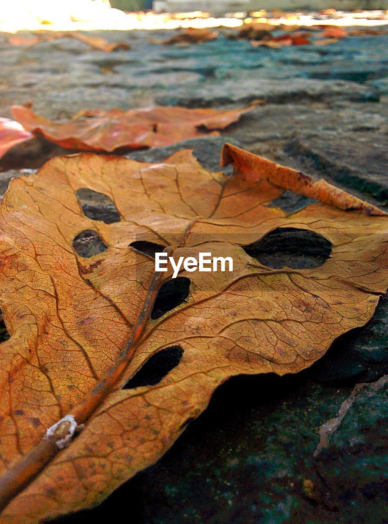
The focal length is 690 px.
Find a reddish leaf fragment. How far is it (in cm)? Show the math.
Location: (127, 127)
Opposite edges: (18, 120), (250, 108)
Size in pixels = sqrt((250 - 18)^2 + (120 - 108)^2) = 232 px
Actual size ≈ 10.0 cm
Depth = focal length * actual size / size in pixels = 690 * 10.0 / 232 = 29.7 cm
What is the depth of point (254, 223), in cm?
18.7
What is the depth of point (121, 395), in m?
0.136
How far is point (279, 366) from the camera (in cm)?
14.3
